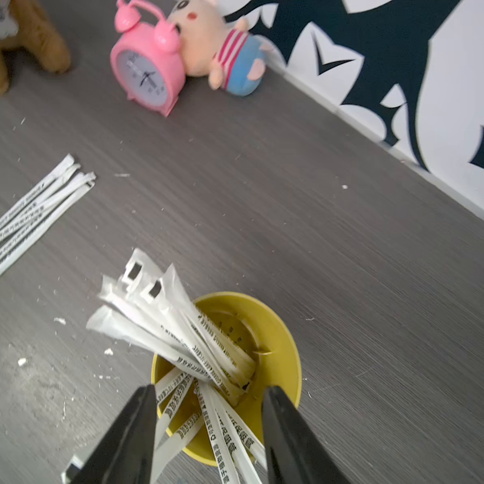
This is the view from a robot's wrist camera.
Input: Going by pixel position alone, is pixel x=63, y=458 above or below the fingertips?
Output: Below
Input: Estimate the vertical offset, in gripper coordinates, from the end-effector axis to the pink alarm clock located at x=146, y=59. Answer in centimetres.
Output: Up 13.4 centimetres
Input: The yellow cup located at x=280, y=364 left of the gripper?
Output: Nope
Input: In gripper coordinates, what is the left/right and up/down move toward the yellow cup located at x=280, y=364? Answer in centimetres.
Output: Right 5.7 centimetres, down 10.7 centimetres
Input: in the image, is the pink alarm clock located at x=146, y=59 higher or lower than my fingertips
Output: Higher
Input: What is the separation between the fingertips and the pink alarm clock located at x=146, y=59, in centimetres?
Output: Roughly 41.4 centimetres
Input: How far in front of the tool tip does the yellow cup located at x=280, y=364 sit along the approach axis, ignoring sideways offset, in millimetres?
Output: Roughly 107 millimetres
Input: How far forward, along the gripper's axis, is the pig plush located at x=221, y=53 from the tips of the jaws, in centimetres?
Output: Roughly 42.2 centimetres
